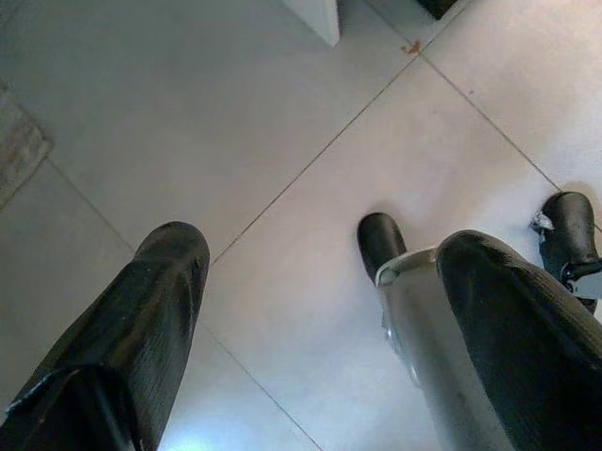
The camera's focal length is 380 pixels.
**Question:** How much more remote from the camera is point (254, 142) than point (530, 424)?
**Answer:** 53.4 centimeters.

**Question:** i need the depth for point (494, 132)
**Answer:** Around 56.1 centimeters.

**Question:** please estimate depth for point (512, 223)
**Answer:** I'd say 56.5 centimeters.

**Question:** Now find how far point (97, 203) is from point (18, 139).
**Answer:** roughly 17.9 centimeters

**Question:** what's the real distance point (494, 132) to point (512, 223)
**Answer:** About 13.6 centimeters.

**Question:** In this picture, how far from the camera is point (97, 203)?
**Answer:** Depth: 64.1 centimeters.

